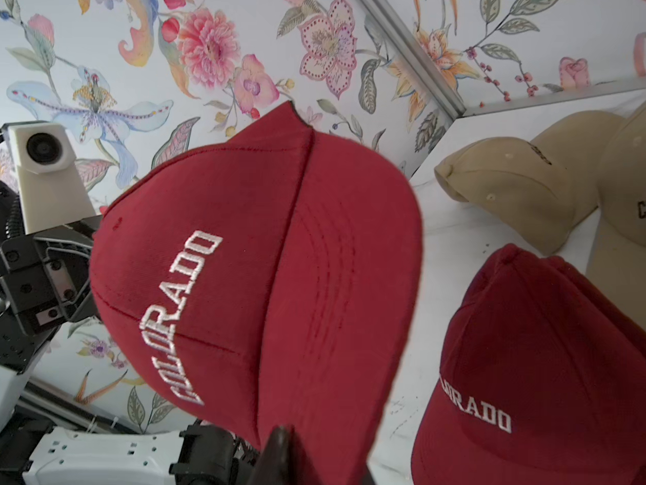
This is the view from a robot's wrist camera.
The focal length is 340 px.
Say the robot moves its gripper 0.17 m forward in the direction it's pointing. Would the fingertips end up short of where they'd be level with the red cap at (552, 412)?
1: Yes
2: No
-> 2
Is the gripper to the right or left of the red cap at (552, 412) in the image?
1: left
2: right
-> 1
